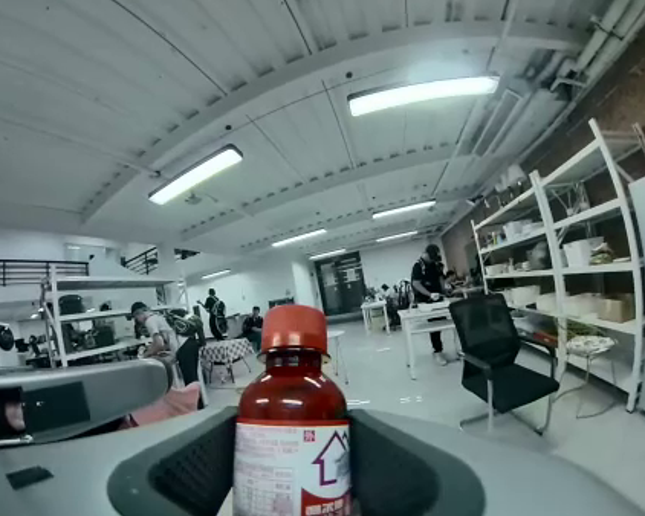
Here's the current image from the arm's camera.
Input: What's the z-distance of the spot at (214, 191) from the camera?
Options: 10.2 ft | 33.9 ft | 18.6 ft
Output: 10.2 ft
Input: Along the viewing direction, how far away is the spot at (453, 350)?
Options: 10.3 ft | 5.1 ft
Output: 10.3 ft
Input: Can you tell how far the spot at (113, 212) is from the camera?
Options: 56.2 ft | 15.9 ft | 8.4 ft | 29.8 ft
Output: 8.4 ft
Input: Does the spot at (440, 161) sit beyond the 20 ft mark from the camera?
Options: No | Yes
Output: No
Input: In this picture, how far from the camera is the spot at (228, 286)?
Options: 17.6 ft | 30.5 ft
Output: 17.6 ft
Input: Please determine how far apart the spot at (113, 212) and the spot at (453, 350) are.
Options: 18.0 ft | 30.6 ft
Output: 18.0 ft
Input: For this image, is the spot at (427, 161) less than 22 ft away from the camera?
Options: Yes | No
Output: Yes
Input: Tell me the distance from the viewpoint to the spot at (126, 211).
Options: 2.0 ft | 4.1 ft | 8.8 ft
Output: 8.8 ft
